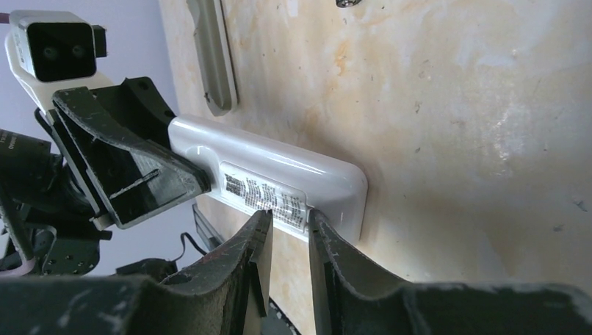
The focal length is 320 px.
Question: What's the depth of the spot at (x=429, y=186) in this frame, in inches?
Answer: From the lens, the spot at (x=429, y=186) is about 5 in away.

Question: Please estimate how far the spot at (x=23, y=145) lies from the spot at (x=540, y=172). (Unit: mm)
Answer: The straight-line distance between the spot at (x=23, y=145) and the spot at (x=540, y=172) is 331 mm.

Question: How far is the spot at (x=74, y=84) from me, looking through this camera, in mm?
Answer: Along the camera's viewing axis, the spot at (x=74, y=84) is 237 mm out.

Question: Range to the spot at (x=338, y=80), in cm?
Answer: The distance between the lens and the spot at (x=338, y=80) is 15 cm.

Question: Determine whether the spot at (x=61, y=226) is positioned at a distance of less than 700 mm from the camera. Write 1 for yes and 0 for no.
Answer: 1

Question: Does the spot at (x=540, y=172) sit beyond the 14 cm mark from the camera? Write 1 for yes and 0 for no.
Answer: 0

